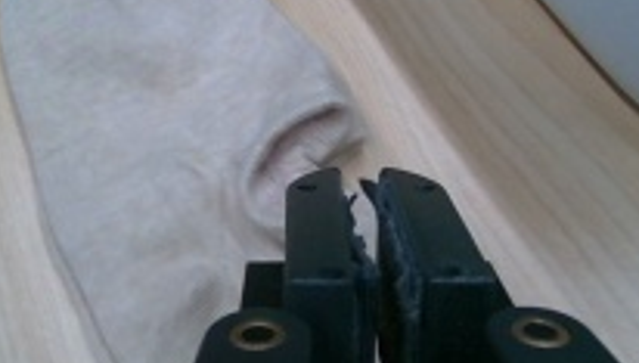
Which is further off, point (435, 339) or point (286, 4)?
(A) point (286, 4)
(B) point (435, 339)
(A) point (286, 4)
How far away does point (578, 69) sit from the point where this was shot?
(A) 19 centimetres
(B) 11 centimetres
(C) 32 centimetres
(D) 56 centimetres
(A) 19 centimetres
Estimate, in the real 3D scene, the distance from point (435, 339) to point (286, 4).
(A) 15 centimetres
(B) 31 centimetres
(A) 15 centimetres
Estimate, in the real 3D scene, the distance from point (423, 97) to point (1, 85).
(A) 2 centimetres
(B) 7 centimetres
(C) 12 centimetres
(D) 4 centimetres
(C) 12 centimetres
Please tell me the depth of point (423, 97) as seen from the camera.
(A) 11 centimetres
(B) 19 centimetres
(B) 19 centimetres
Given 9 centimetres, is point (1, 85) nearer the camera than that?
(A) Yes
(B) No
(B) No
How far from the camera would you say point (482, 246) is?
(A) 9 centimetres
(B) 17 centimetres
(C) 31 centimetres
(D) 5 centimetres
(B) 17 centimetres
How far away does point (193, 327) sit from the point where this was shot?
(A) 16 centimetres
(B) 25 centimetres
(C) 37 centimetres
(A) 16 centimetres
